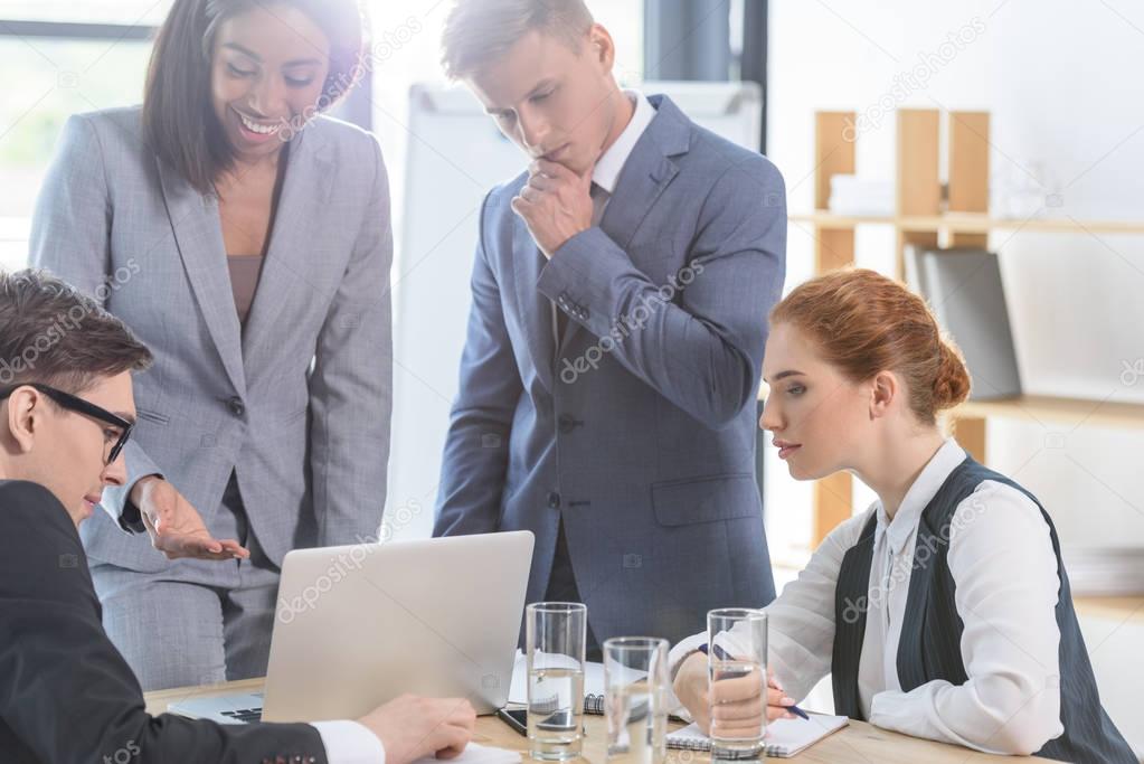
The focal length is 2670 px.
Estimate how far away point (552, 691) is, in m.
2.513
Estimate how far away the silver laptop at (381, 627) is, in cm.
258.9
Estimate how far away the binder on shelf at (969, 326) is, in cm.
429.6
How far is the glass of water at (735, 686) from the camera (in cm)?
249.2
